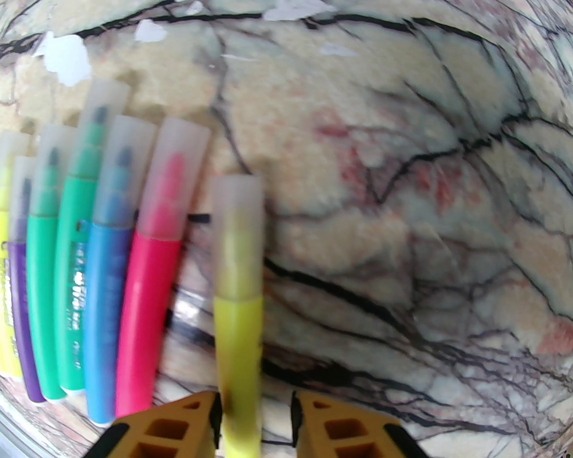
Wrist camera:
Prompt: Which direction, right or left, do you sweep the blue pen near (124, 167) to get it farther from the gripper, as the camera sees it?
Response: left

Prompt: In a left-to-right scan of the image, is the green pen near (108, 96) met before or after the midpoint?
Response: before

Prompt: If the centre marker had to be moved to sit on the blue pen near (124, 167), should the marker go right or left?
Response: left

Prompt: If the photo is revealed on screen with an upward wipe, which of the blue pen near (124, 167) or the green pen near (108, 96) shows up first?
Response: the blue pen

